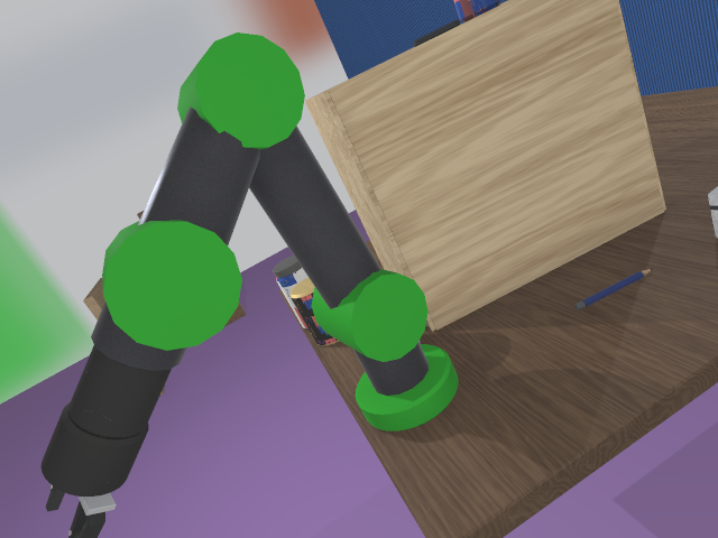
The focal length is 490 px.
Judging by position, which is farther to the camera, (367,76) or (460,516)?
(367,76)

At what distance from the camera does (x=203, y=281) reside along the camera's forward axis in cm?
38.3

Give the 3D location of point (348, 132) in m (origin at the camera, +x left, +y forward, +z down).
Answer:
(0.014, 0.638, -0.179)

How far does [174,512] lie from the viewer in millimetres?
2075

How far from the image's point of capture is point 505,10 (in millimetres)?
631

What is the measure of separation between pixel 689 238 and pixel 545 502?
44.6cm

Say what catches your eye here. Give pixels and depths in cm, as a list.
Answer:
- pen [611, 289]: 63.6 cm

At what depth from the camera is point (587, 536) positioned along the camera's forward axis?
4.127ft

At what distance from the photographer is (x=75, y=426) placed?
16.18 inches

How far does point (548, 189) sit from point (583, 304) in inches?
7.17

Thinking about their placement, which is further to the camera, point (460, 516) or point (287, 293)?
point (287, 293)

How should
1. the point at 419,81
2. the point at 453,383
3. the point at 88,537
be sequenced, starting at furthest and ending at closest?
the point at 419,81
the point at 453,383
the point at 88,537

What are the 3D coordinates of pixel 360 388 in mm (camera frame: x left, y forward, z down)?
(-2, 636, 156)

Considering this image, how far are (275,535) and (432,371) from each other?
143.7 cm

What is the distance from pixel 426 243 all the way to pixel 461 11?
0.364 metres

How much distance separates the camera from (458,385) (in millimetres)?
613

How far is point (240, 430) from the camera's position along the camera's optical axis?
2.415 meters

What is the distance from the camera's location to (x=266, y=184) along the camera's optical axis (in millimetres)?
487
